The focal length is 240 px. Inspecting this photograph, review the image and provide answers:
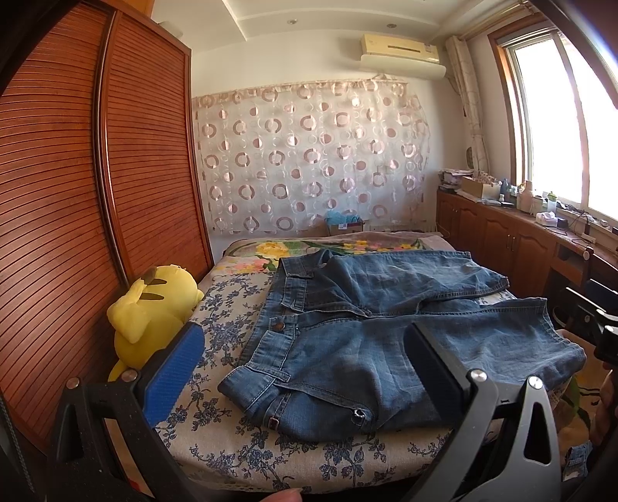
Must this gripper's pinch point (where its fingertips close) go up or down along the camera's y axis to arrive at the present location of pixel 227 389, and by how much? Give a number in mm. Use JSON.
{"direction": "down", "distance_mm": 102}

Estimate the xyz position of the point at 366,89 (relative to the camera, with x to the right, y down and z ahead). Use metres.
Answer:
(0.583, -1.565, 1.729)

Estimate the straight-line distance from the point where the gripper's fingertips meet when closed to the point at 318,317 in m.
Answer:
0.253

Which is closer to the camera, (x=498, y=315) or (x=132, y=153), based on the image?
(x=498, y=315)

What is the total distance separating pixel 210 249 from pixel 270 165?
3.412 ft

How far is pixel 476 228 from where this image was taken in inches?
59.67

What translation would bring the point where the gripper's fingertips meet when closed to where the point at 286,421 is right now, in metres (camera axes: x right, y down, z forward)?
(-0.016, 0.128, 0.069)

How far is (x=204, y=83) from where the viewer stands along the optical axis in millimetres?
1723

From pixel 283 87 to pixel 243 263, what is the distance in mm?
1664

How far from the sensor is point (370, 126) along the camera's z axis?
6.118 feet

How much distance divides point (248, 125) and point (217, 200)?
2.539 ft

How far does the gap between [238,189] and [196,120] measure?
83.8 centimetres

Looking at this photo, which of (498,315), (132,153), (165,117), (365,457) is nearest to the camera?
(365,457)

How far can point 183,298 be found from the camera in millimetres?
681

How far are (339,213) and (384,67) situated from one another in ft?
4.991

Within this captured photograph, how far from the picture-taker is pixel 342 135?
6.281ft

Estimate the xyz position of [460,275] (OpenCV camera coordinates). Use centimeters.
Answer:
(35.3, 3.6, 45.0)

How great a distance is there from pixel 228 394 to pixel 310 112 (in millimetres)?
2186

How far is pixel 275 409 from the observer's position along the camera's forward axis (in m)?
0.212

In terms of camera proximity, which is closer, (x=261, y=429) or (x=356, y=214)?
(x=261, y=429)

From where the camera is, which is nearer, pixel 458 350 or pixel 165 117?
pixel 458 350

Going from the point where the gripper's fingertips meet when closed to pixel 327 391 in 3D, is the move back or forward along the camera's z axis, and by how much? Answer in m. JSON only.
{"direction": "forward", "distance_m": 0.104}

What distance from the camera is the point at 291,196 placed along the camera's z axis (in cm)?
212.7

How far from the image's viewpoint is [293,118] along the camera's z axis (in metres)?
1.863

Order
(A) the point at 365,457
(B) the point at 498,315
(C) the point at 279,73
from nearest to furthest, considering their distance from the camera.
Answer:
(A) the point at 365,457
(B) the point at 498,315
(C) the point at 279,73

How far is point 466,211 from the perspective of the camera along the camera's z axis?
1630 millimetres

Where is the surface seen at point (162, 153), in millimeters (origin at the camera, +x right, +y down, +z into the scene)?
(-652, -493, 883)
